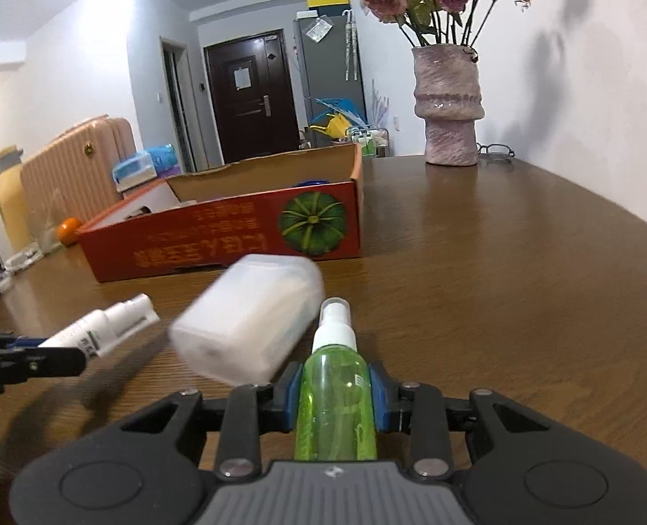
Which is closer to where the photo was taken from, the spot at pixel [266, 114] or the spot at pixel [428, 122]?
The nearer one is the spot at pixel [428, 122].
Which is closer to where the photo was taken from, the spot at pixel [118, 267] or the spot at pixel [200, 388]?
The nearer one is the spot at pixel [200, 388].
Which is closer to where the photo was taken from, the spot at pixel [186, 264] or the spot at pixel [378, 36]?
The nearer one is the spot at pixel [186, 264].
